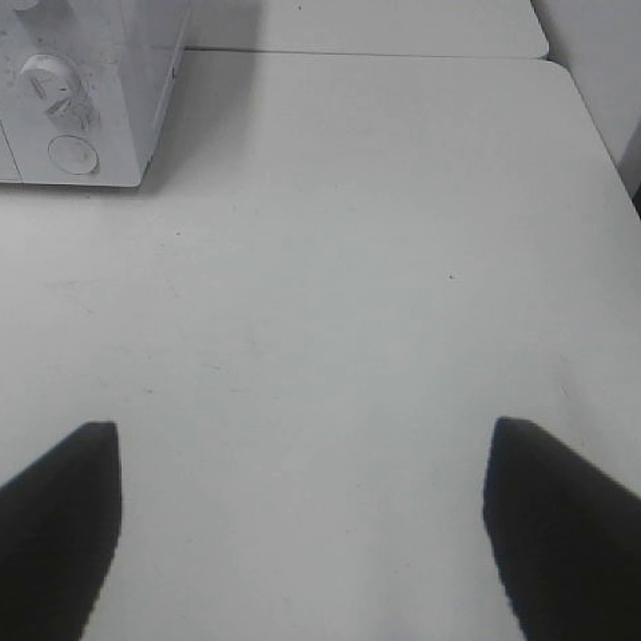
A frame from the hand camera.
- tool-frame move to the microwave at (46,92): 6.4 inches left / 1.5 inches up / 14.4 inches forward
